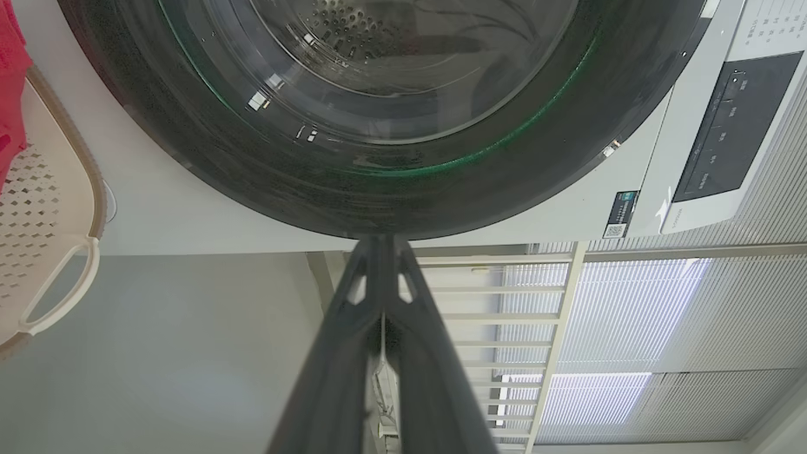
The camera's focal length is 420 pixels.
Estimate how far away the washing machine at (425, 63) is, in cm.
34.9
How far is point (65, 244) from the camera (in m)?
0.40
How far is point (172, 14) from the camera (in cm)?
31.6
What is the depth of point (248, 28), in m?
0.37
